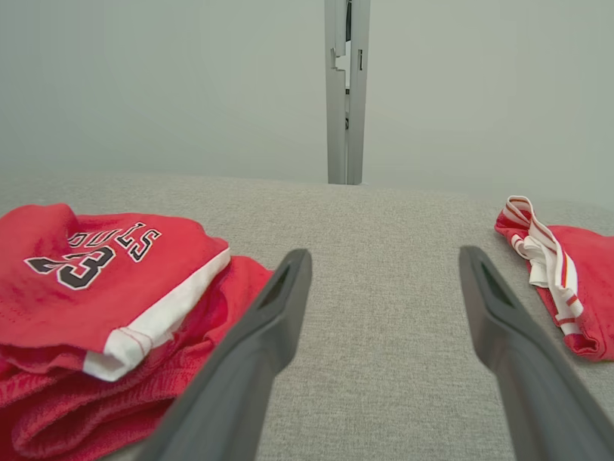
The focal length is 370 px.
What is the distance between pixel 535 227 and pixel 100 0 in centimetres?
82.7

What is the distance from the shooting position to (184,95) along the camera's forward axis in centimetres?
78.1

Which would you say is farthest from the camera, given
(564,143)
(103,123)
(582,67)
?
(103,123)

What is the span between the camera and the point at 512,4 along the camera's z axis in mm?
572

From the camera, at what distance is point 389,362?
0.235 metres

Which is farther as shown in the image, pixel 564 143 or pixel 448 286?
pixel 564 143

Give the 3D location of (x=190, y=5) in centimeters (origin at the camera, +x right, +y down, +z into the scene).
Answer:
(-20.5, -40.0, 69.6)

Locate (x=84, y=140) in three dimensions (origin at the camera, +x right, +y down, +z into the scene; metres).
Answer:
(-0.474, -0.193, 0.882)

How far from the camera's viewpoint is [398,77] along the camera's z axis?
0.676 metres

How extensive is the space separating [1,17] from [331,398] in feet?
3.185

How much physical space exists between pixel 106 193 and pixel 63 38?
514 millimetres

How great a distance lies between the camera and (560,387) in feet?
0.196

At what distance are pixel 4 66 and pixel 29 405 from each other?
912 millimetres

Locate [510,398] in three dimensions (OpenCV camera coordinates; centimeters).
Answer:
(4.0, 3.3, 6.8)

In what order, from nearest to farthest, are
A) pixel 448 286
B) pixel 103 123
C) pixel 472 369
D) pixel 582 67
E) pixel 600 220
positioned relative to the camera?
1. pixel 472 369
2. pixel 448 286
3. pixel 600 220
4. pixel 582 67
5. pixel 103 123

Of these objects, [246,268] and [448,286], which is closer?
[246,268]

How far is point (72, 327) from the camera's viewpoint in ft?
0.629

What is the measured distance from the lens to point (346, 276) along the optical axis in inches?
12.08

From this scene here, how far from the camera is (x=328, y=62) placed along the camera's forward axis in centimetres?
69.0

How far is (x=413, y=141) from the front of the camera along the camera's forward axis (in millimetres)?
726

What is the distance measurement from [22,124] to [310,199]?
2.600ft

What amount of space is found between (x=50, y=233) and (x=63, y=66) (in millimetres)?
730

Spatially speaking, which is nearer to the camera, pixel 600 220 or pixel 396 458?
pixel 396 458
